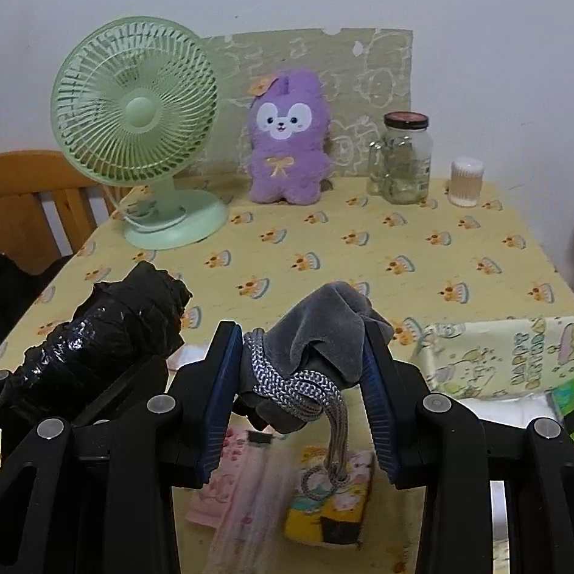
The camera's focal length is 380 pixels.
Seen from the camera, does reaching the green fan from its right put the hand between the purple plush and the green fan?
yes
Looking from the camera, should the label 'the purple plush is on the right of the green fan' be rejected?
no
